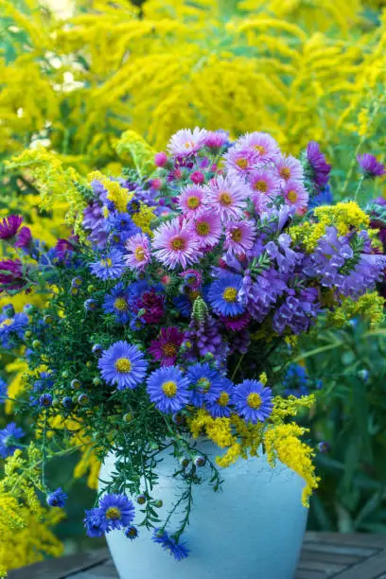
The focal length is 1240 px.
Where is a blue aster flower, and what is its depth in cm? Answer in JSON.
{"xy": [123, 365], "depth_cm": 102.1}
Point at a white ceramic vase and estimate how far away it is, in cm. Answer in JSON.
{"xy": [221, 526], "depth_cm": 109.0}
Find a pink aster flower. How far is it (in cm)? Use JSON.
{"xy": [175, 244], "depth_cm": 103.2}
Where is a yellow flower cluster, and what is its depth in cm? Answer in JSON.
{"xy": [263, 435], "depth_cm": 104.3}
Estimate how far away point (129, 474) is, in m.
1.028
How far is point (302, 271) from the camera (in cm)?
107.4
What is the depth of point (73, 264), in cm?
113.6
